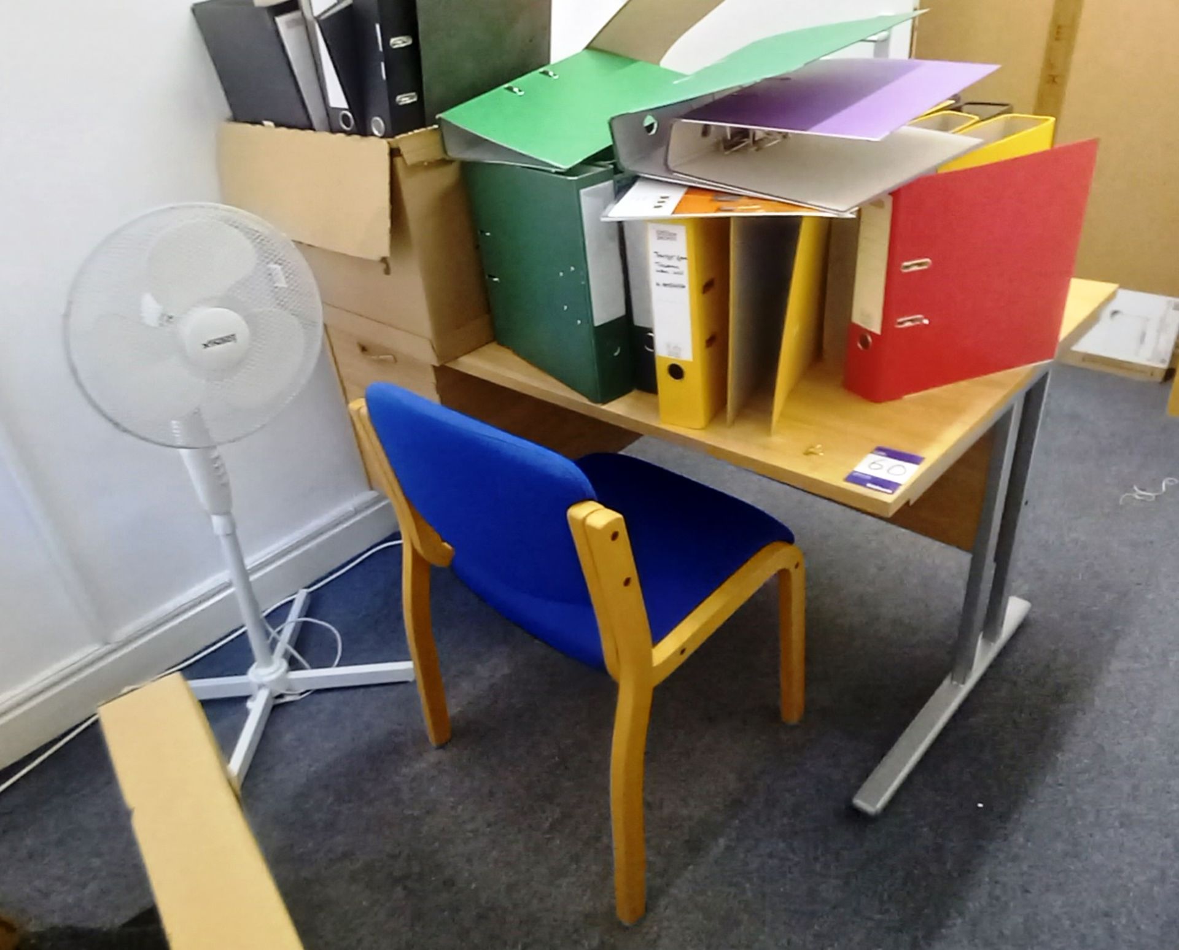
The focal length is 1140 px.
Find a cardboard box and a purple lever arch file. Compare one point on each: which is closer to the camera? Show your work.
Cardboard box: pixel (369, 226), depth ≈ 159.7 cm
Purple lever arch file: pixel (844, 97), depth ≈ 140.8 cm
Comparison: 140.8 < 159.7
Closer to the camera: purple lever arch file
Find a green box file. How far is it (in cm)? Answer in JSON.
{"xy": [556, 271], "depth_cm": 151.4}
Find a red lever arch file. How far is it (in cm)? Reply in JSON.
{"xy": [967, 271], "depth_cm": 135.3}
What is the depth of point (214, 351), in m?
1.502
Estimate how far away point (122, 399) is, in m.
1.483
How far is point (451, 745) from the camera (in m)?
1.864
